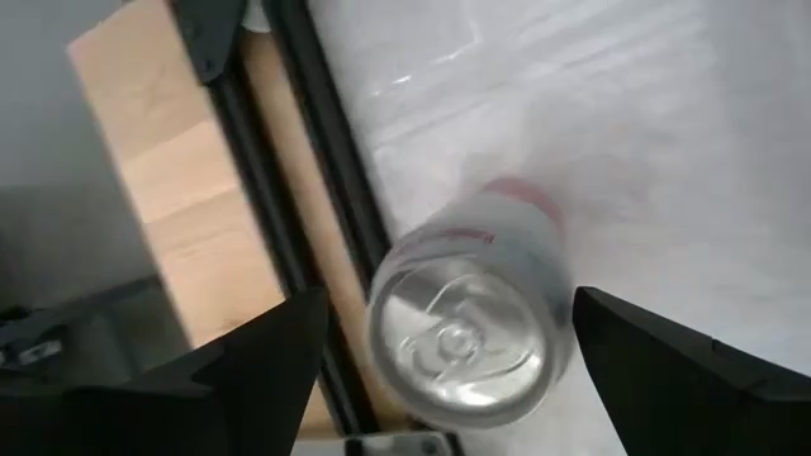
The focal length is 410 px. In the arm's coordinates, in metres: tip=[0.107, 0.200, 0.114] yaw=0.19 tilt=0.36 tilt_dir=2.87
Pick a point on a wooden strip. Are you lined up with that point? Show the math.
Wooden strip: pixel (166, 190)
Spot straight below the gripper: (501, 225)
Error right in the picture ≈ -0.233 m
Error up in the picture ≈ 0.015 m
Picture right, in the arm's axes = (cos(yaw), sin(yaw)) = (cos(0.19), sin(0.19)) = (0.982, 0.189)
Picture up, in the arm's axes = (-sin(yaw), cos(yaw)) = (-0.189, 0.982)
Move = error right · picture right + error up · picture up = -0.233 · (0.982, 0.189) + 0.015 · (-0.189, 0.982) = (-0.232, -0.029) m
New position = tip + move = (0.107, 0.200) + (-0.232, -0.029) = (-0.125, 0.171) m
Distance to move = √((-0.232)² + (-0.029)²) = 0.234 m
Lined up (within 0.02 m)? 0.234 ≥ 0.02, so no
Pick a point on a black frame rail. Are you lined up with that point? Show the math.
Black frame rail: pixel (345, 172)
Spot straight below the gripper: (501, 225)
Error right in the picture ≈ -0.088 m
Error up in the picture ≈ 0.028 m
Picture right, in the arm's axes = (cos(yaw), sin(yaw)) = (cos(0.19), sin(0.19)) = (0.982, 0.189)
Picture up, in the arm's axes = (-sin(yaw), cos(yaw)) = (-0.189, 0.982)
Move = error right · picture right + error up · picture up = -0.088 · (0.982, 0.189) + 0.028 · (-0.189, 0.982) = (-0.092, 0.011) m
New position = tip + move = (0.107, 0.200) + (-0.092, 0.011) = (0.015, 0.211) m
Distance to move = √((-0.092)² + 0.011²) = 0.093 m
Lined up (within 0.02 m)? 0.093 ≥ 0.02, so no
